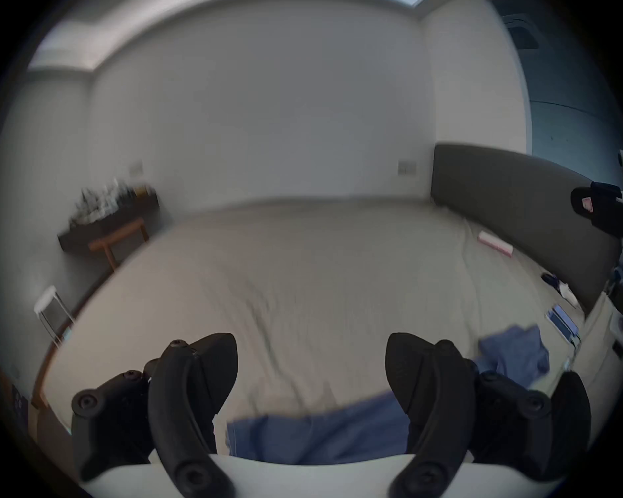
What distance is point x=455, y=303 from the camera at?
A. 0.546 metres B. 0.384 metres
B
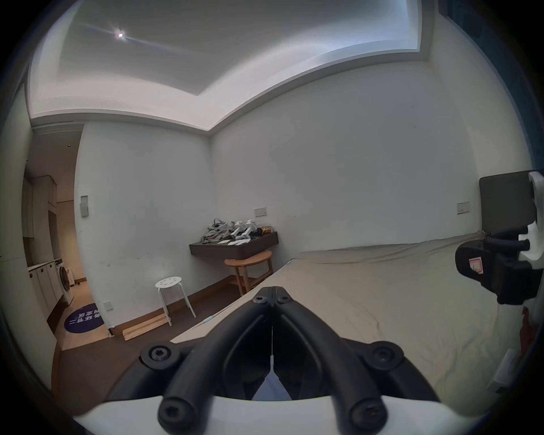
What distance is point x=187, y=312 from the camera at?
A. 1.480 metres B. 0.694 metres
A
